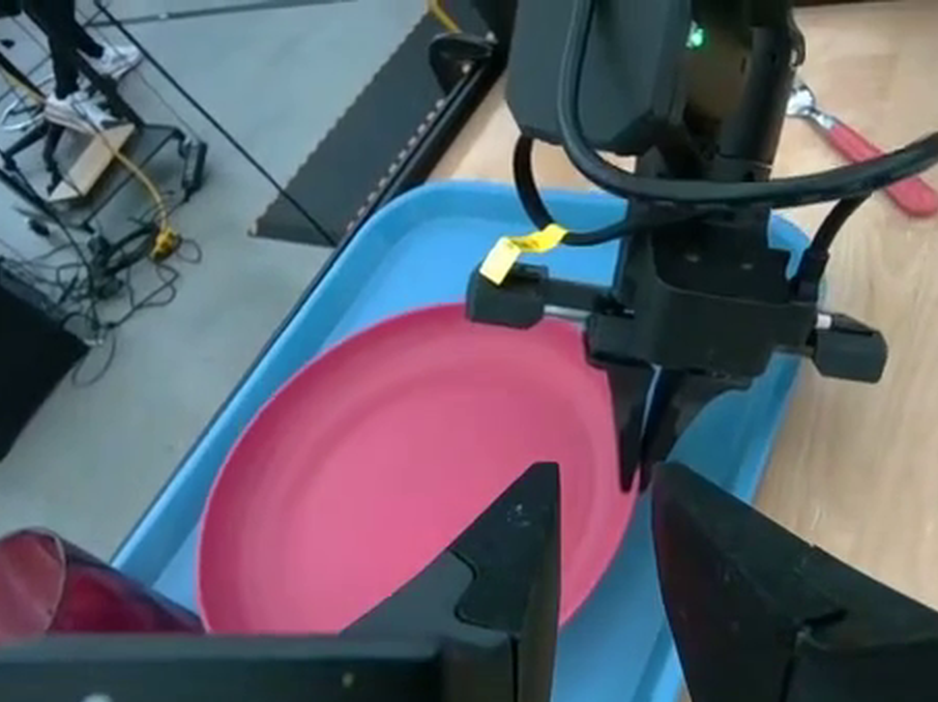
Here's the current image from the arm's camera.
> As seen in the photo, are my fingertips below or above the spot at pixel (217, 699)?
above
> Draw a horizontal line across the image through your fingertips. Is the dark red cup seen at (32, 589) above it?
no
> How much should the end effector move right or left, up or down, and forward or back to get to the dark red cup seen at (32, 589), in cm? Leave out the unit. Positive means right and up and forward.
(-26.8, -15.6, +17.8)
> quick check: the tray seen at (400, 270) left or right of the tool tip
left
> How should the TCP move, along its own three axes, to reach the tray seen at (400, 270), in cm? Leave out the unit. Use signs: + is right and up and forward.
(-12.5, -4.3, +42.5)
